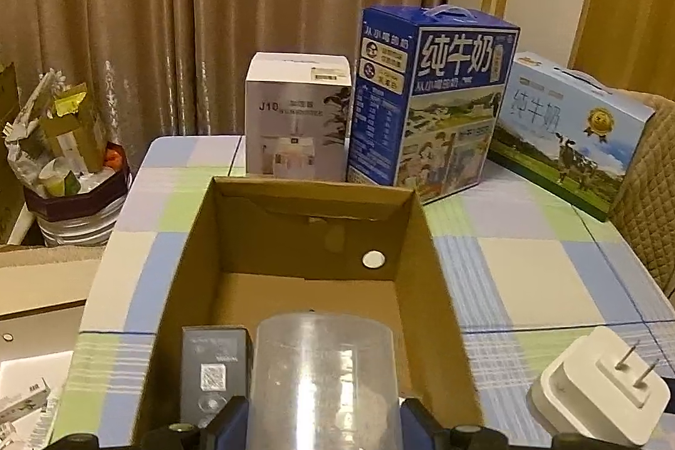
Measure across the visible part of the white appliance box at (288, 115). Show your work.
True size ≈ 13.5 cm
Edge pixels: (244, 113), (349, 119)
Size in pixels = √((349 - 244)² + (119 - 113)²) = 105 px
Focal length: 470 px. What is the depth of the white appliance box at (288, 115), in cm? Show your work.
Distance = focal length × true size / size in pixels = 470 × 13.5 / 105 = 60.4 cm
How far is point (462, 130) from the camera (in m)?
0.620
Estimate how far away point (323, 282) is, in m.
0.543
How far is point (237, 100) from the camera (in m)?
1.563
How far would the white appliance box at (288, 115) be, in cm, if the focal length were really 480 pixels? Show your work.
Distance = focal length × true size / size in pixels = 480 × 13.5 / 105 = 61.7 cm
